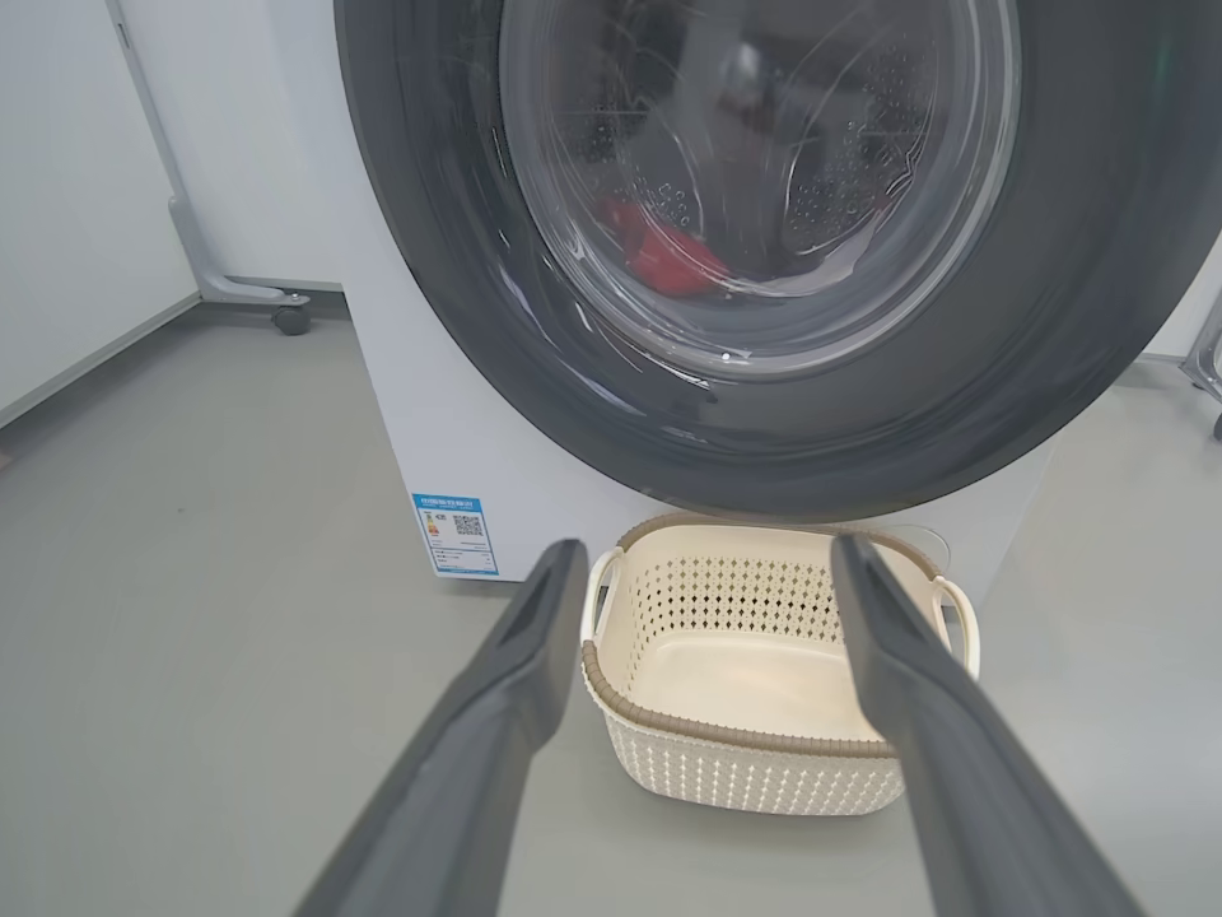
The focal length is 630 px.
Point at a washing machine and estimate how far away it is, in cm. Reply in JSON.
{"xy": [768, 243], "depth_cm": 47.5}
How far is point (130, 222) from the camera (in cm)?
87.9
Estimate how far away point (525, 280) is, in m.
0.424
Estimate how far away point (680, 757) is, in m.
0.401
